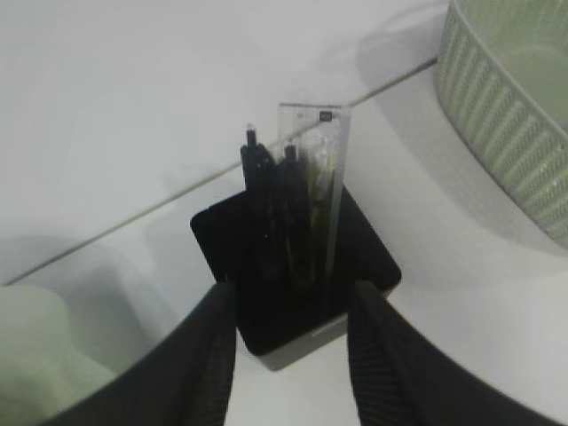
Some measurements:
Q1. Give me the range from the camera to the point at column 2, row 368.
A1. Roughly 27.4 cm from the viewpoint.

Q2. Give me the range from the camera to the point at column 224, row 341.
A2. Roughly 10.1 cm from the viewpoint.

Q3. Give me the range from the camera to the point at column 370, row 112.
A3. Roughly 35.4 cm from the viewpoint.

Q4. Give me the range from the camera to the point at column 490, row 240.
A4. Roughly 30.4 cm from the viewpoint.

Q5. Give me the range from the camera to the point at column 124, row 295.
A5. Roughly 29.7 cm from the viewpoint.

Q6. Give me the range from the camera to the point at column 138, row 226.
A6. Roughly 31.8 cm from the viewpoint.

